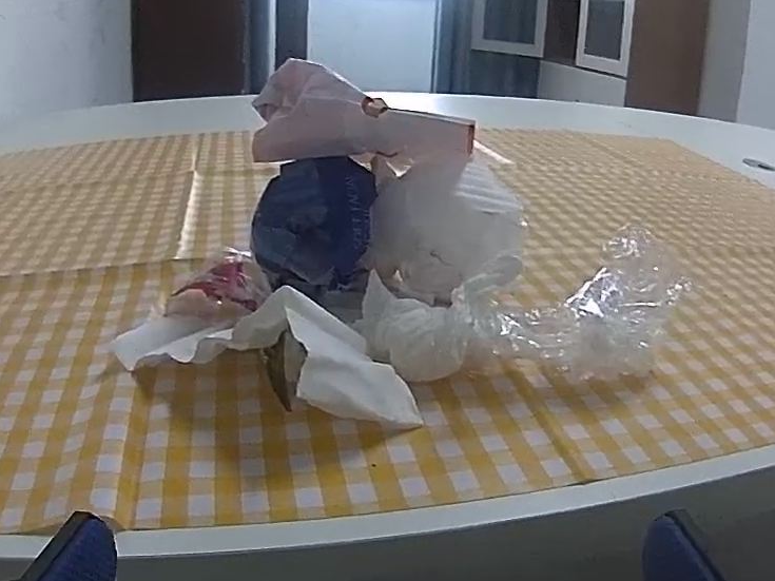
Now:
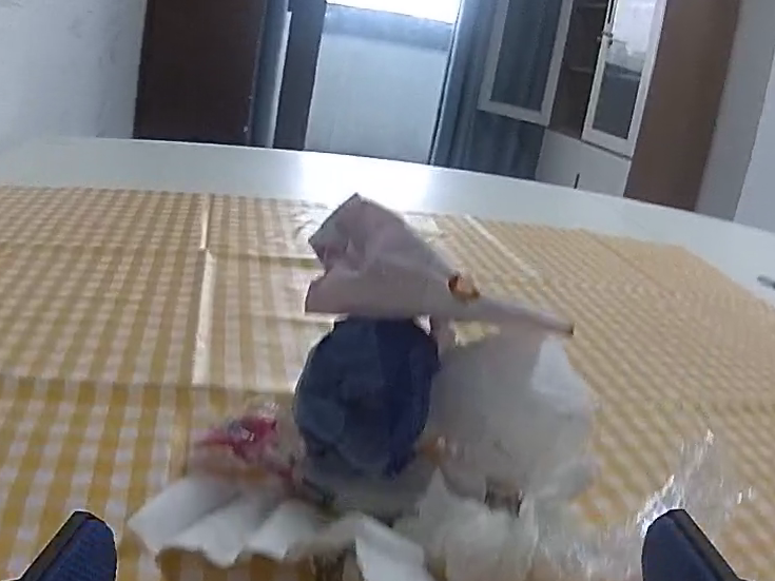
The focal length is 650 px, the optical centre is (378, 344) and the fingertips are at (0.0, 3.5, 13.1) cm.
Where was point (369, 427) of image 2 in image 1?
[315, 246]
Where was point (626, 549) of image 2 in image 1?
[558, 327]
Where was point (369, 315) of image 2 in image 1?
[308, 155]
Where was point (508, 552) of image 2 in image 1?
[443, 334]
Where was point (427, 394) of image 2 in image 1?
[367, 219]
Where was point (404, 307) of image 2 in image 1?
[331, 137]
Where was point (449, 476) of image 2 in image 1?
[390, 283]
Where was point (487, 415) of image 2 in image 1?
[420, 225]
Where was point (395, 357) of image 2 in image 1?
[335, 189]
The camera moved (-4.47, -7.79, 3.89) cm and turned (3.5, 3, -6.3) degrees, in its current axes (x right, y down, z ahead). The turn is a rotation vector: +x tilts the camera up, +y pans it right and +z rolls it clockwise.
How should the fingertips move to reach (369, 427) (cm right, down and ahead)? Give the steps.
Match in image 1: (315, 246)
Lens distortion: small
Without the rotation = (315, 246) rotated by (-3.5, -3, 6.3) degrees = (290, 278)
Parallax in y = 278 - 427 = -149 px
Pixels from centre = 278 - 344 = -66 px
Depth = (focal length * move down - pixels from centre * move ahead) / parallax = (650 * (-7.79) - (-66) * 3.89) / (-149) = (-5063.5 - (-256.74)) / (-149) = -4806.76 / (-149) = 32.3 cm
Right of the camera = (x - centre x) * depth / focal length = (369 - 378) * 32.3 / 650 = -0.4 cm
Down from the camera = (y - centre y) * depth / focal length = (427 - 344) * 32.3 / 650 = 4.1 cm
Offset = (right, down, depth) - fingertips = (-0.4, 4.1, 32.3) - (0.0, 3.5, 13.1) = (-0.4, 0.6, 19.2) cm
Between the fingers? no
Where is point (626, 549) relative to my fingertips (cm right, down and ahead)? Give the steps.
Match in image 1: (558, 327)
Lens distortion: too large to triangulate
Depth by eye ≈ 28.3 cm
Right of the camera ≈ 11.9 cm
Down from the camera ≈ 9.8 cm
Offset = (right, down, depth) - fingertips = (11.9, 9.8, 28.3) - (0.0, 3.5, 13.1) = (11.9, 6.3, 15.2) cm
Between the fingers? no
